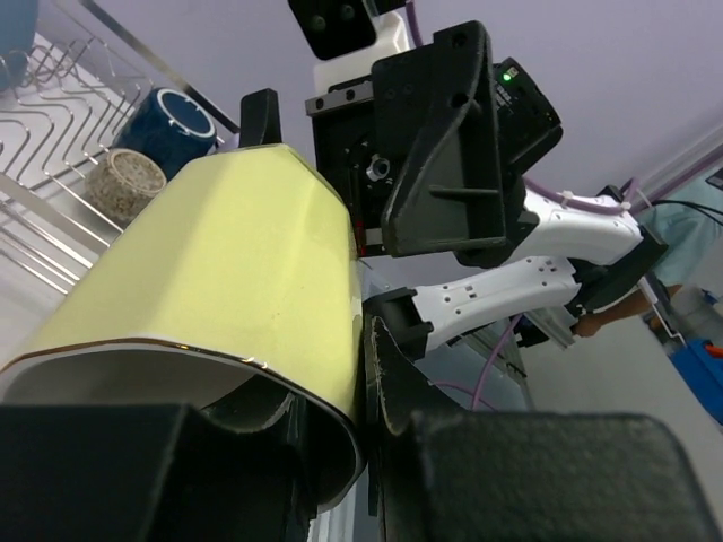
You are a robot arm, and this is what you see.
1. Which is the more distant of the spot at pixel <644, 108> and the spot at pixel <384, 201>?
The more distant is the spot at pixel <644, 108>.
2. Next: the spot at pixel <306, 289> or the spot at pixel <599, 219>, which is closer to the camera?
That would be the spot at pixel <306, 289>.
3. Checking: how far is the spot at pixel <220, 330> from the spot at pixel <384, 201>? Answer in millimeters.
Roughly 167 mm in a straight line.
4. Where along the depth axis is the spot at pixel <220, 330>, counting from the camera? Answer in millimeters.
The depth is 85 mm.
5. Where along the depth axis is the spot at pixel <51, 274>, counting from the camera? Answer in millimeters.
About 390 mm from the camera.
